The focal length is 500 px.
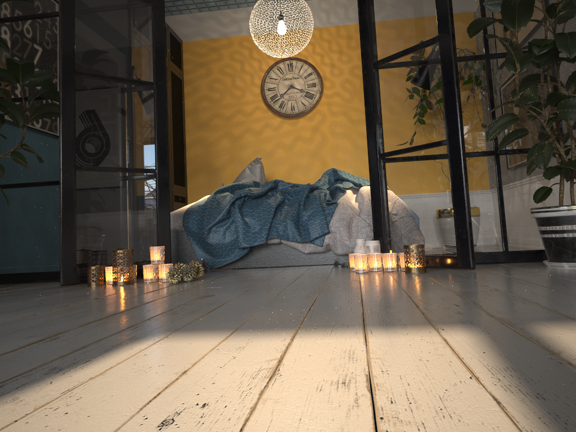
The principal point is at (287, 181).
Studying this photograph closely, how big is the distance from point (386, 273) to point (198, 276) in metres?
1.02

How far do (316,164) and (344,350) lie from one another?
15.7 feet

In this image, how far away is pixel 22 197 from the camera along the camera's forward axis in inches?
129

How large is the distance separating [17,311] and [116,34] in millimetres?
1879

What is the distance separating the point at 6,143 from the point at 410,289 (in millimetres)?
2838

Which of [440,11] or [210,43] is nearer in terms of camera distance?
[440,11]

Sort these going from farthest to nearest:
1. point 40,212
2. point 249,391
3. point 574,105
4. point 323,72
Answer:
point 323,72 > point 40,212 > point 574,105 > point 249,391

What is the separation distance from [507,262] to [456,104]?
38.6 inches

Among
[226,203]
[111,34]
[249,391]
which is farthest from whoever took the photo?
[226,203]

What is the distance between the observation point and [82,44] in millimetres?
2909

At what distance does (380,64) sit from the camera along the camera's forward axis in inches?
116

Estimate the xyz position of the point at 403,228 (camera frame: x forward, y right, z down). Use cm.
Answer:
(279, 65, 26)

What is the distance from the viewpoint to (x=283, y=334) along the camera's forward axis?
1.14 metres

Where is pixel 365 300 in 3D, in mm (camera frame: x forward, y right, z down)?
(1614, 251, 385)

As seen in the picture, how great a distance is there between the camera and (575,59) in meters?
2.31

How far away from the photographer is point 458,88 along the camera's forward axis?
2.53 meters

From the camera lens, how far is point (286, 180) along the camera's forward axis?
18.9ft

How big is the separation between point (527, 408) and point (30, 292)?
8.36ft

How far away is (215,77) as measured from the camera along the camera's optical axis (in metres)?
5.98

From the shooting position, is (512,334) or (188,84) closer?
(512,334)

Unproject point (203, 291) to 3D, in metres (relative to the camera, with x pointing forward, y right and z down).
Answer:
(2.16, -0.37, 0.48)

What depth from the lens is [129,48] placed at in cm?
309

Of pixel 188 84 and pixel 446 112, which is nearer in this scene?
pixel 446 112
